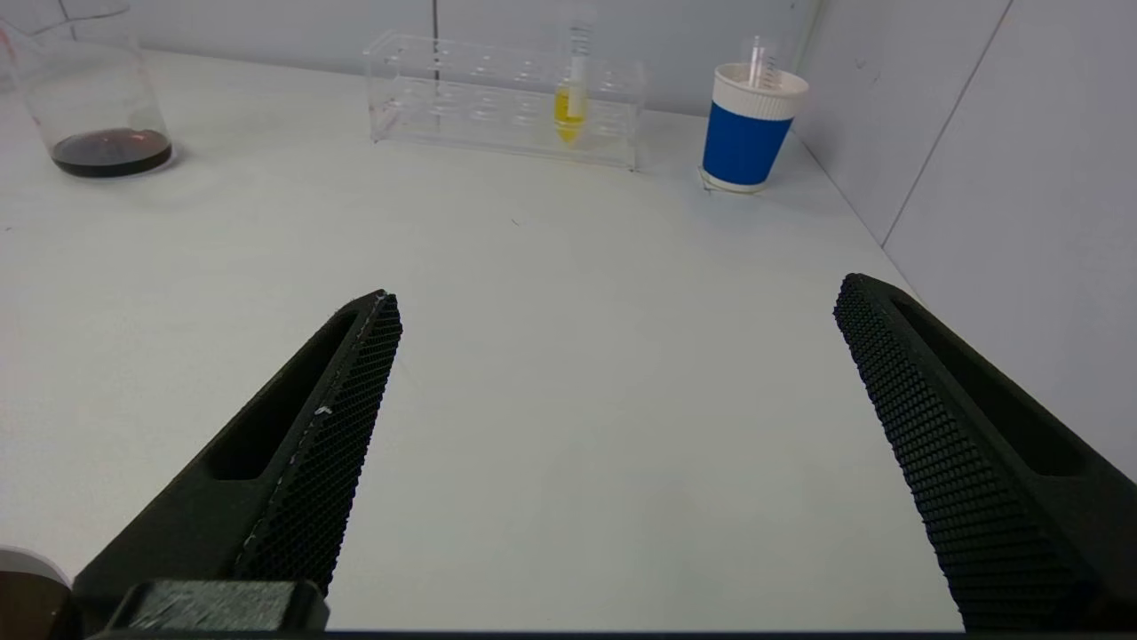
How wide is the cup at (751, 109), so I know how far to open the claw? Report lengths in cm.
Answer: 6.4
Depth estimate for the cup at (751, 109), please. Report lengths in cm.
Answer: 45.9
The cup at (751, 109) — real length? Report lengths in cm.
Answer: 9.1
